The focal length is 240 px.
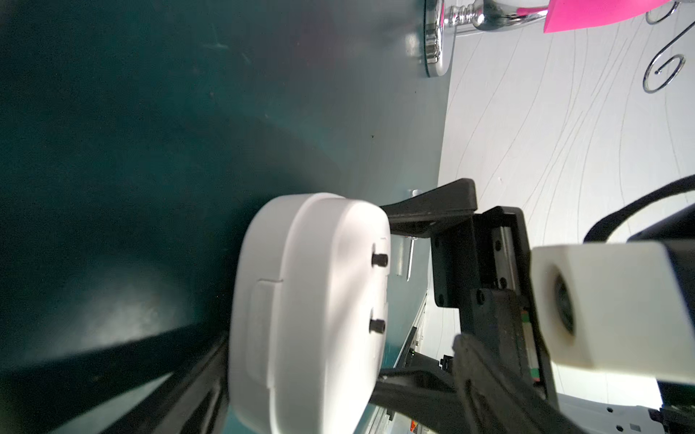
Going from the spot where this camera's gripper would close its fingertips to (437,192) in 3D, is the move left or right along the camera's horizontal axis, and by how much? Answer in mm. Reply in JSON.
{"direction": "right", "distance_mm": 58}

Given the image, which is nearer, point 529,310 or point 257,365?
point 257,365

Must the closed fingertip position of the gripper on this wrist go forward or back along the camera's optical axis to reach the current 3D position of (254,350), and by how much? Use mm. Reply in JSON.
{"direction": "back", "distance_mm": 17}

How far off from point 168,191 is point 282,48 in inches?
2.70

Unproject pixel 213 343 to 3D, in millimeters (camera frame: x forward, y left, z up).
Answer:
(87, 47, -44)

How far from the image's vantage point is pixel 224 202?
8.4 centimetres

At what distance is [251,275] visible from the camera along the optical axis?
0.08 metres

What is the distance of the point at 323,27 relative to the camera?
0.396ft

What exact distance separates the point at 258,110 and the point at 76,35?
0.05 meters

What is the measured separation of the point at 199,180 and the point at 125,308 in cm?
3.7

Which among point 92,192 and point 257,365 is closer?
point 92,192

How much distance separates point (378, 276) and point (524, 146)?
70.2 centimetres

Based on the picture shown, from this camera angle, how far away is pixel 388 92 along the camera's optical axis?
218 millimetres

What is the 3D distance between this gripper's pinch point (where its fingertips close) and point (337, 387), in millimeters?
14

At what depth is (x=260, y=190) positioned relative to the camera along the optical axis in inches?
3.83

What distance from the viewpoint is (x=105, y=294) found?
0.191 ft

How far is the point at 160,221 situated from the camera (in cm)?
6.7

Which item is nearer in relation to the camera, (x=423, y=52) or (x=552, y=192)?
(x=423, y=52)

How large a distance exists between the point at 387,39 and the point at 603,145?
0.68m

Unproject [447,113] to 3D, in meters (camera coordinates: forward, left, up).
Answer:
(0.685, -0.290, 0.258)

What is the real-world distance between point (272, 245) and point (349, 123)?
102 mm

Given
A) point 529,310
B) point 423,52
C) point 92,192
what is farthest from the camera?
point 423,52

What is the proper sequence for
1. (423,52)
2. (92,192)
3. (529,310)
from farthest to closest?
(423,52) > (529,310) > (92,192)

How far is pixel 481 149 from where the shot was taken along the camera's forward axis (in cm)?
66.3

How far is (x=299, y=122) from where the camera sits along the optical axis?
0.11 meters

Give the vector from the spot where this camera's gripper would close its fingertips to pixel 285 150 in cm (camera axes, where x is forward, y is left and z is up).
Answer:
(1.2, 2.6, 7.5)

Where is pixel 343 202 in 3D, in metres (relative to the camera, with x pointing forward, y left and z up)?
(0.092, 0.000, 0.003)
